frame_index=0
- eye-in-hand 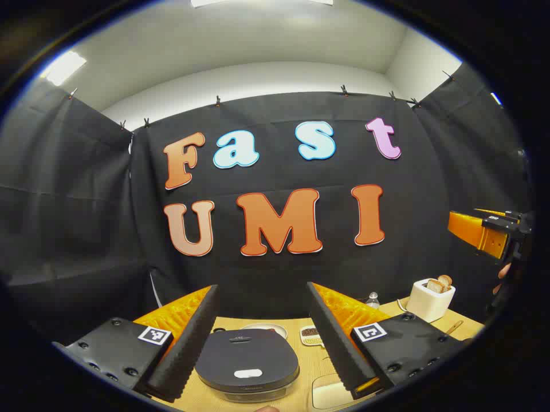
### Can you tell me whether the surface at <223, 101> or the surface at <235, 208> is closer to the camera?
the surface at <235, 208>

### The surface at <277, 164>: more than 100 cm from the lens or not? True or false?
false

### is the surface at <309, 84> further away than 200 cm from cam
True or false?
false

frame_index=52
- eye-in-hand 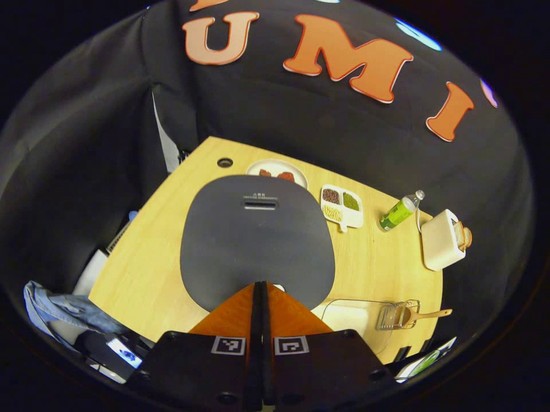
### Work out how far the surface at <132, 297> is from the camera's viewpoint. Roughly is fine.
approx. 28 cm

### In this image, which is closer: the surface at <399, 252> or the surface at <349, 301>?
the surface at <349, 301>

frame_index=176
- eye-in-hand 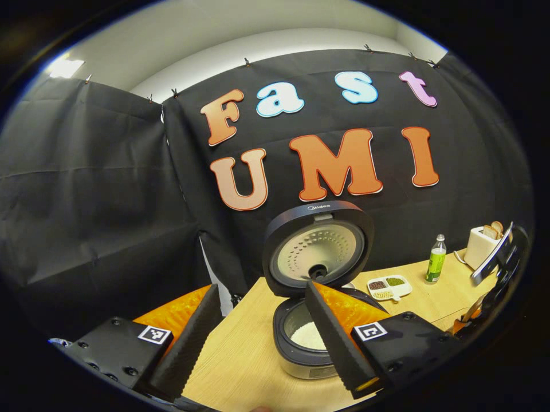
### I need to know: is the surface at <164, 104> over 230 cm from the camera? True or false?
false

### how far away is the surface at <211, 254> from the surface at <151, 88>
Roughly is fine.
approx. 157 cm

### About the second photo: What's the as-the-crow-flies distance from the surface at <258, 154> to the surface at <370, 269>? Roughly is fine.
approx. 61 cm

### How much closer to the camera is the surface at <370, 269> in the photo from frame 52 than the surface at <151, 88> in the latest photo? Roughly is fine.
49 cm

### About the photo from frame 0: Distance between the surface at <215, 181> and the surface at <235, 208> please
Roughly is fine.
approx. 19 cm

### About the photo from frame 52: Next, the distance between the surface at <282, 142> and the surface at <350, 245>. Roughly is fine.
approx. 50 cm

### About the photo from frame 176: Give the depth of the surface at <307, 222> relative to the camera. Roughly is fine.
approx. 29 cm

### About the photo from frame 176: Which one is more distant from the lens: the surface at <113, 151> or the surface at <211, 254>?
the surface at <211, 254>

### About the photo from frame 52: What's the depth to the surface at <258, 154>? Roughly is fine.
approx. 70 cm

